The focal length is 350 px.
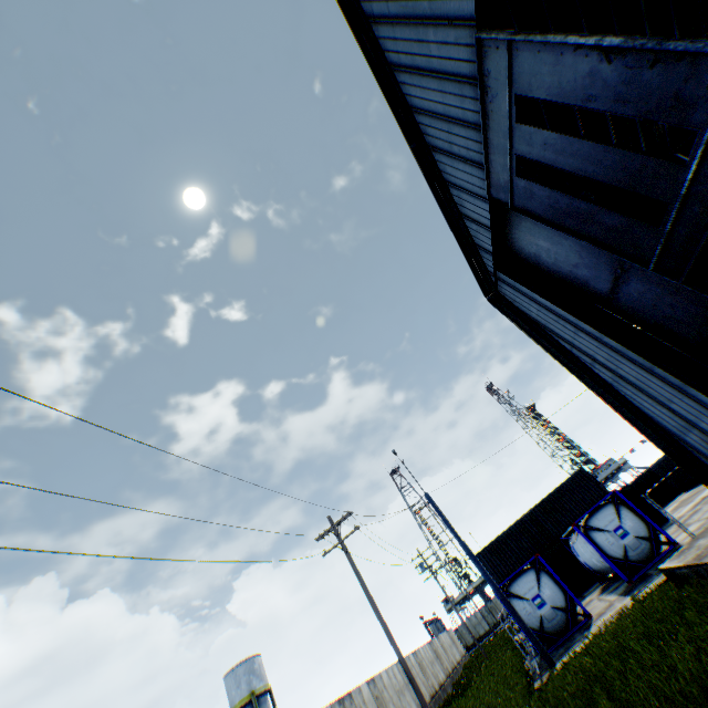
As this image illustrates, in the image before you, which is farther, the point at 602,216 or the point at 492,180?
the point at 492,180

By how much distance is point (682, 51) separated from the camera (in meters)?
5.74

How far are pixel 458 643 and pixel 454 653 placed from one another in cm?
562

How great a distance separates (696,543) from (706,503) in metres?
12.2

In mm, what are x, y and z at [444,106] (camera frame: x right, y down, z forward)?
(2879, -7896, 11305)

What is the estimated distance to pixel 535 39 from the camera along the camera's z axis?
7410 millimetres

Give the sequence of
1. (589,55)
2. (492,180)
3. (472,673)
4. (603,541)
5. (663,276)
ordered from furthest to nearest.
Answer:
1. (472,673)
2. (603,541)
3. (492,180)
4. (663,276)
5. (589,55)

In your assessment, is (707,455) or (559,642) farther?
(559,642)

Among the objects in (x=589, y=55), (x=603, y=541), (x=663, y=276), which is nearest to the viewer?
(x=589, y=55)

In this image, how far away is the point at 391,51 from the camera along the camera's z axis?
1169cm

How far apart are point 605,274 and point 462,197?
5750 mm

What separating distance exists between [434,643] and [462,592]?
3849cm

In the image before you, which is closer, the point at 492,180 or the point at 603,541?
the point at 492,180

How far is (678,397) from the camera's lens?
11.0 m

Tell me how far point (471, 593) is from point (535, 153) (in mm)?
80089

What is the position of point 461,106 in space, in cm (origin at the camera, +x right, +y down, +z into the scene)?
(325, -746, 1068)

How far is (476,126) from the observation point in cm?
1072

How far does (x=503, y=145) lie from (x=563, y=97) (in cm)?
233

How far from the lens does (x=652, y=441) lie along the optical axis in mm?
13117

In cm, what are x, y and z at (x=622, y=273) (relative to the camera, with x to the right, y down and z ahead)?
(788, -236, 1040)

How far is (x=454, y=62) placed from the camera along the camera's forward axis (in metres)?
9.85

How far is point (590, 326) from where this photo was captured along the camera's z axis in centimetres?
1207

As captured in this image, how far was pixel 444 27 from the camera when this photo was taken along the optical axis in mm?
9375
